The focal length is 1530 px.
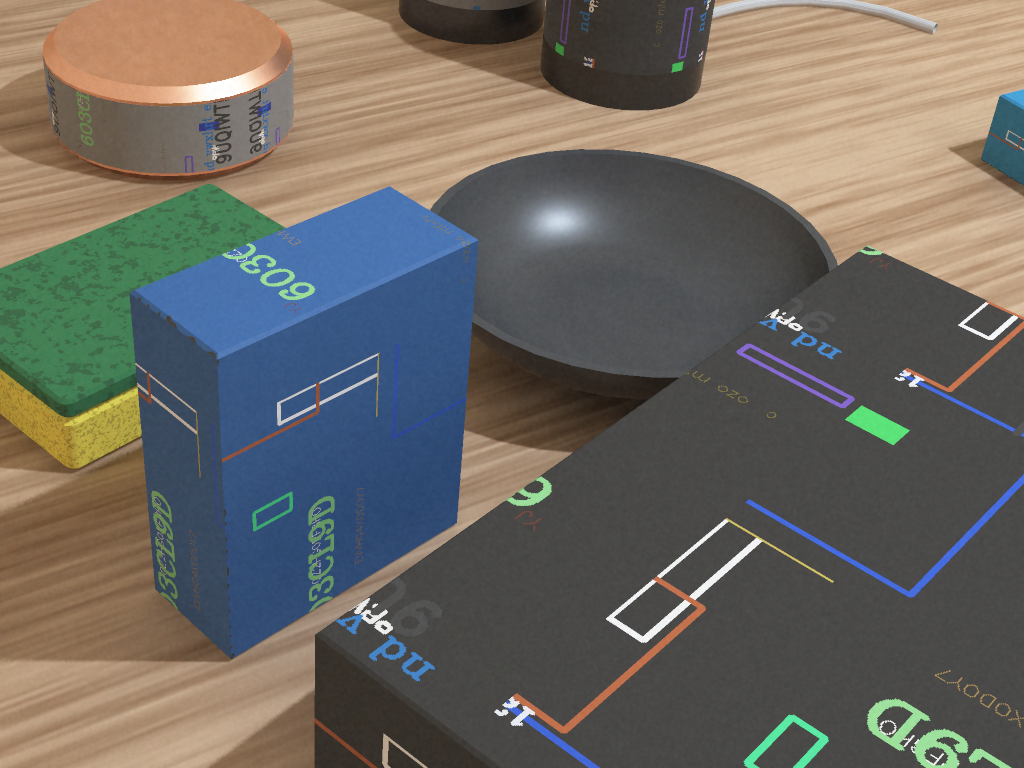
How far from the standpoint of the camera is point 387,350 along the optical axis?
33.7 cm

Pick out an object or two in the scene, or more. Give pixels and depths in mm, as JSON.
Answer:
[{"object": "box", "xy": [303, 411], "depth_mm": 326}]

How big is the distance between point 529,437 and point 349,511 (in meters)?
0.082

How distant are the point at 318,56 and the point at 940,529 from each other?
1.199ft

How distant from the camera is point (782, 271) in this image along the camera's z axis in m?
0.473

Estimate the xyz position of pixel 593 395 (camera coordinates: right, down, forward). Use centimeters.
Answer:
(2.4, 0.3, 44.2)

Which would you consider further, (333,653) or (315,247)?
(315,247)

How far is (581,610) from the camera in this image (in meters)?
0.295

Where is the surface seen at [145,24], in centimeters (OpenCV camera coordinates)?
(-12.8, -12.6, 53.5)

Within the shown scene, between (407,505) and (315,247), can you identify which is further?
(407,505)

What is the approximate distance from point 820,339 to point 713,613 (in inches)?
4.05

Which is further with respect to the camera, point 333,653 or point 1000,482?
point 1000,482

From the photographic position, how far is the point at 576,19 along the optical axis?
575 mm

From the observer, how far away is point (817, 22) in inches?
26.41

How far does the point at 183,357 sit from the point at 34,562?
0.093m

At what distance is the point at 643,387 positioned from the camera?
408 millimetres

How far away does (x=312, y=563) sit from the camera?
0.355m

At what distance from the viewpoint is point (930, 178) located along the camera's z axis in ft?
1.849
